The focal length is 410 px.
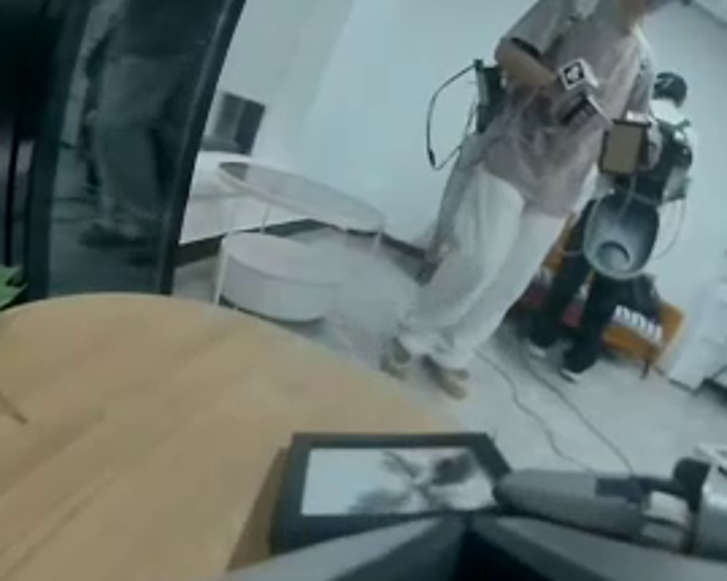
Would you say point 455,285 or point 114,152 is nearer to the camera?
point 114,152

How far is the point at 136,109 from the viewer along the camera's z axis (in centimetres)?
61.8

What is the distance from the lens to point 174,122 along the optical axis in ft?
2.344

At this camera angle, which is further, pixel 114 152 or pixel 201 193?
pixel 201 193

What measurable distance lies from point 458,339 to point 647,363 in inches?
68.74

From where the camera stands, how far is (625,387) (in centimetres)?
198.9

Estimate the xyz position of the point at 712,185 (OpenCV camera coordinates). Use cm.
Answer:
(248.5, -83.5, 227.1)

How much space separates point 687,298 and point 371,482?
131.27 inches

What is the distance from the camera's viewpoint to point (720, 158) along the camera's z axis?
7.251 feet

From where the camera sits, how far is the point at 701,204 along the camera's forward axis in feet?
7.631

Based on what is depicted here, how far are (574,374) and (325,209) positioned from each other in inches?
58.85

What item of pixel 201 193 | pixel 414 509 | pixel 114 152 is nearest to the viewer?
pixel 414 509

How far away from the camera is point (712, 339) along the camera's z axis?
2.299m

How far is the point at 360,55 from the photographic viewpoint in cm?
215.7

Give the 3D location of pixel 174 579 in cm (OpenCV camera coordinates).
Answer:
(-10.4, 14.5, 17.9)

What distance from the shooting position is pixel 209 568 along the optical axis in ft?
0.627

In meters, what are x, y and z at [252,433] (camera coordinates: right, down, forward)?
(-0.086, 0.107, 0.300)

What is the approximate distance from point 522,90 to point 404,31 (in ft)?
6.262

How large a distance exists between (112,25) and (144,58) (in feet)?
0.287

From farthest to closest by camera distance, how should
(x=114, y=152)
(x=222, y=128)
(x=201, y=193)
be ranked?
(x=222, y=128) > (x=201, y=193) > (x=114, y=152)

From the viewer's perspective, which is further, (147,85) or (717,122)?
(717,122)

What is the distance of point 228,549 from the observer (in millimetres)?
206

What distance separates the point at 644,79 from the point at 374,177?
2068 millimetres
